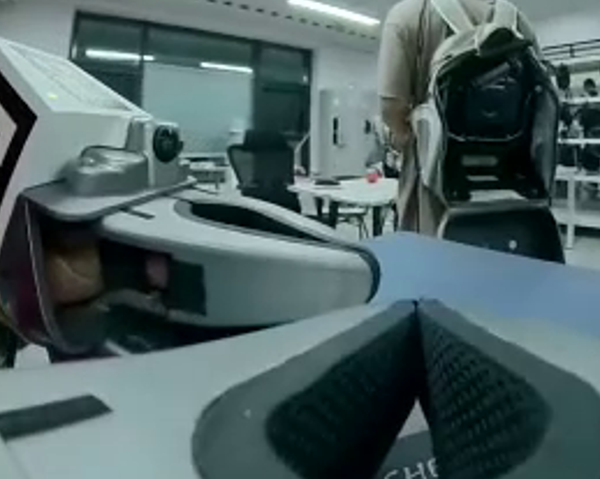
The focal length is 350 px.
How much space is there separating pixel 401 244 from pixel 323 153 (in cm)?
529.9

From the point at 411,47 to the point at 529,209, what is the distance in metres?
0.544

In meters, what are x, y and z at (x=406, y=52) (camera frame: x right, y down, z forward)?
(0.270, -0.504, 0.824)

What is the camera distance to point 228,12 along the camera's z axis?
4.657m

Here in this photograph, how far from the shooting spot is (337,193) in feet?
6.069

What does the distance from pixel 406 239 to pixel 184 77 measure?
5.238 meters

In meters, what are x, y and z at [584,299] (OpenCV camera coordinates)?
(0.363, 0.107, 0.378)

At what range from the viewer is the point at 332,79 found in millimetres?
5286

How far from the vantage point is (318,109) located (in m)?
5.607

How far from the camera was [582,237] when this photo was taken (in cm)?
285.6

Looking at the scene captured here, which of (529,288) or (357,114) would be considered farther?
(357,114)

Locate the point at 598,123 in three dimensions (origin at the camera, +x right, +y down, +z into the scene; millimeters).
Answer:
(2902, -992, 2471)

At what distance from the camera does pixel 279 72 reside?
5.297 meters

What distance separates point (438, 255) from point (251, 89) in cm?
533.6

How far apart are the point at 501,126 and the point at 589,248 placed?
9.435ft

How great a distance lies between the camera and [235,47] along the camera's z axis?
504.3cm

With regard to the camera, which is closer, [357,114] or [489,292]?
[489,292]

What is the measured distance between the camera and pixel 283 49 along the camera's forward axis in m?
5.196

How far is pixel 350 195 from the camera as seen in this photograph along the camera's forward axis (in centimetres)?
176.0

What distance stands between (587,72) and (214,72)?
5.116 meters
